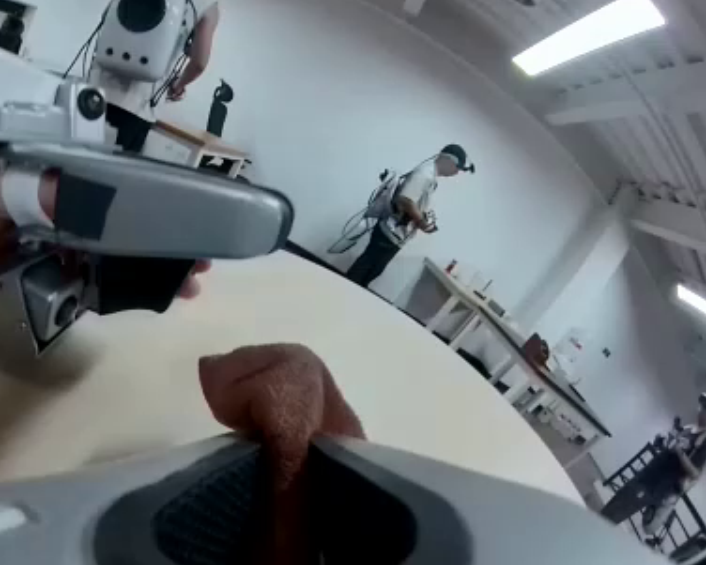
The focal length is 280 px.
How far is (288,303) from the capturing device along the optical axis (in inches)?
14.36

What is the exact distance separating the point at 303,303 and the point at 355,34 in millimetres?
3162

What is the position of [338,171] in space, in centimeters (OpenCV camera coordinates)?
(-11.8, -113.5, 282.7)

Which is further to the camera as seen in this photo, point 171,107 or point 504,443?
point 171,107

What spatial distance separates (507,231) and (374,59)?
224.7cm

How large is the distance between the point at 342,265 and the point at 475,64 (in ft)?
8.300

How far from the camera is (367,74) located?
2501 millimetres

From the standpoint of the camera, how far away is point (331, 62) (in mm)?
2445

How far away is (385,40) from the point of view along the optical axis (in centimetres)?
237.7

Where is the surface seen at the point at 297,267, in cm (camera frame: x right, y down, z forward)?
(-9.4, -2.6, 47.9)

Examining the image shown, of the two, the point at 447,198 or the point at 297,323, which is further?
the point at 447,198

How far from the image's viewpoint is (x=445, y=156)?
2.122 m

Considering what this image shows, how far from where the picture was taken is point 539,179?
2871mm

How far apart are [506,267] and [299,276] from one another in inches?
130.15

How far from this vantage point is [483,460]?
34.7 centimetres

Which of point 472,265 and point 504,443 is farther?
point 472,265

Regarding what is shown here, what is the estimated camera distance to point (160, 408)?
14.0 cm
